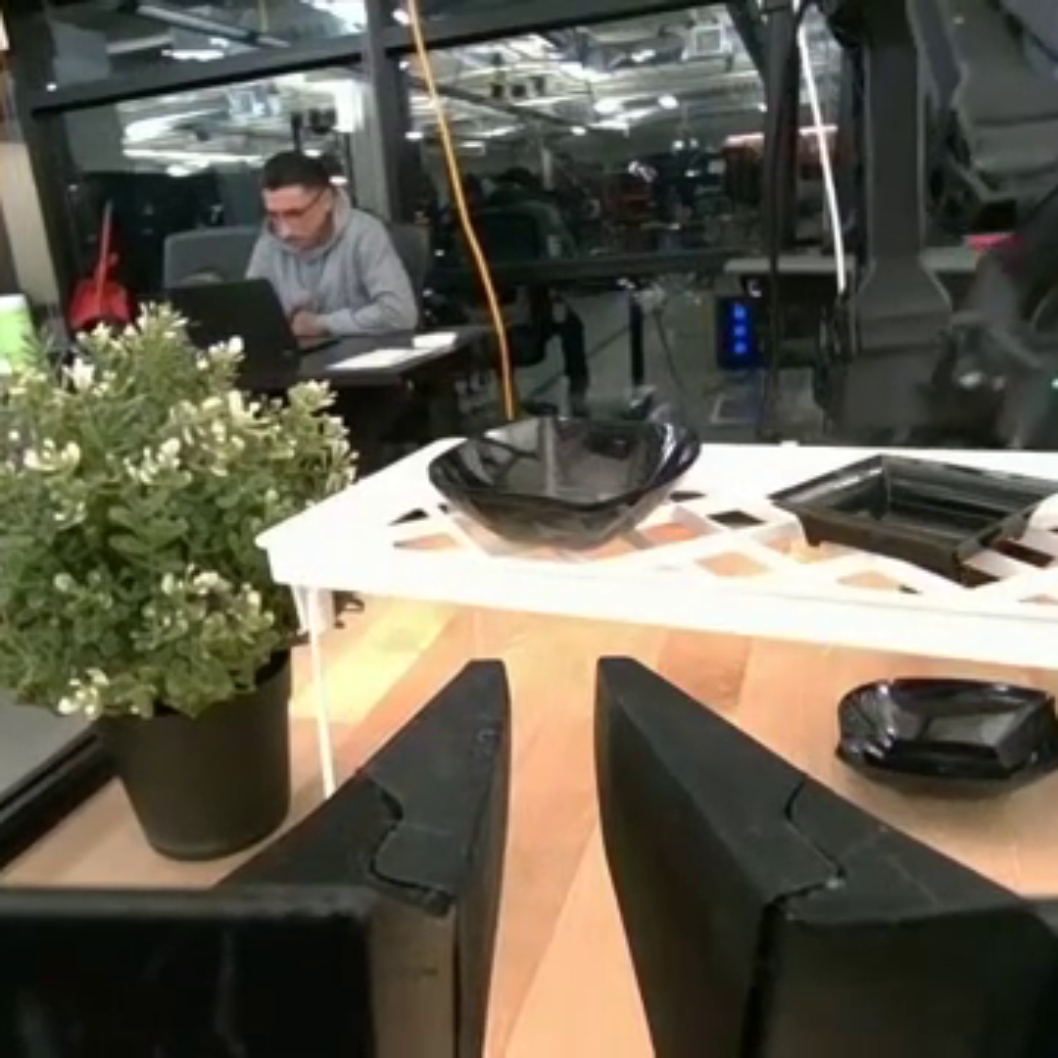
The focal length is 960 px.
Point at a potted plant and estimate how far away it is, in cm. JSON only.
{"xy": [133, 559], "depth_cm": 31.1}
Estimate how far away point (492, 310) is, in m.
2.939
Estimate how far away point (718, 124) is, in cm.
337.5
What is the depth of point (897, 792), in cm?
39.2
